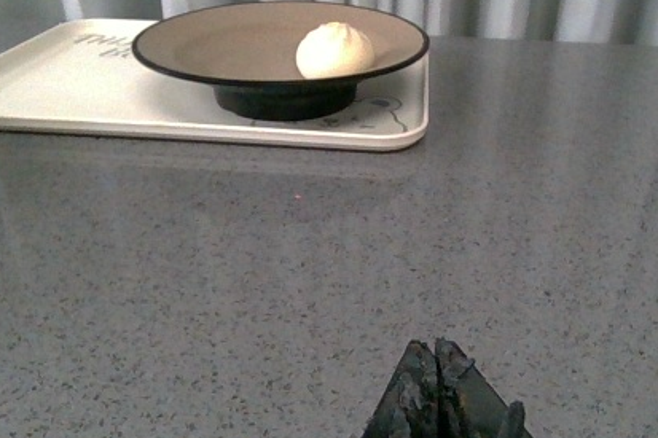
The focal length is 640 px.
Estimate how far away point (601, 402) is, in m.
0.242
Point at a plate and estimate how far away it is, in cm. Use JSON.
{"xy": [235, 48], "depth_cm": 54.1}
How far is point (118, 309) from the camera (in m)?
0.286
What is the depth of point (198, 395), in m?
0.241
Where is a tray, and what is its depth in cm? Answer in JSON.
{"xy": [69, 80], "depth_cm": 55.1}
